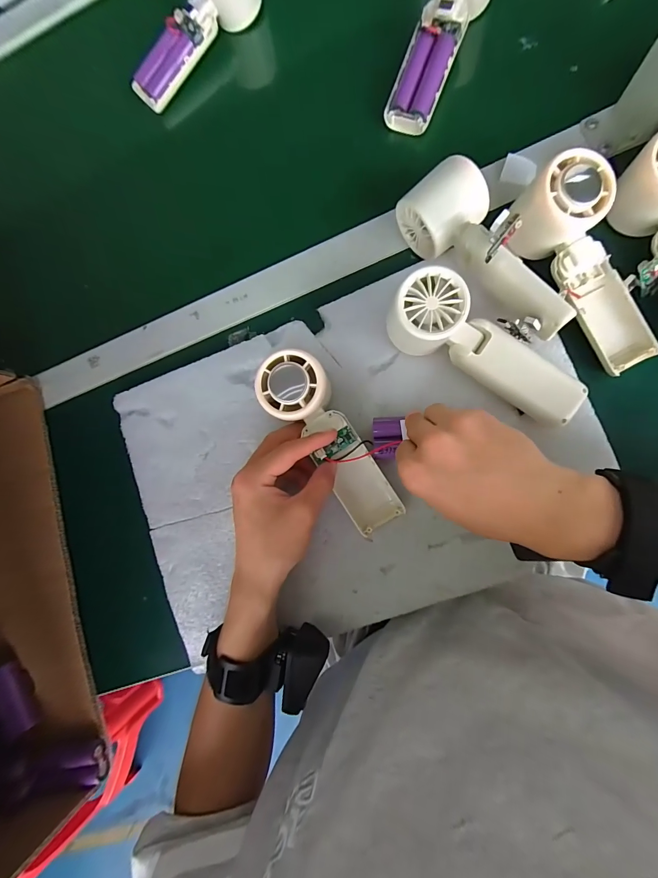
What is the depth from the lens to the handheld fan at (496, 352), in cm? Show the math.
Edge pixels: (401, 283), (562, 424)
Physical span across the view ~ 17.3 cm
Span in pixels = sqrt((562 - 401)**2 + (424 - 283)**2) = 214 px
Focal length ~ 360 px
Depth = focal length * physical span / span in pixels = 360 * 17.3 / 214 = 29.1 cm
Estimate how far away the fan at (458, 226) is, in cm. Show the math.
Edge pixels: (433, 169), (548, 339)
Physical span across the view ~ 16.6 cm
Span in pixels = sqrt((548 - 433)**2 + (339 - 169)**2) = 205 px
Depth = focal length * physical span / span in pixels = 360 * 16.6 / 205 = 29.2 cm
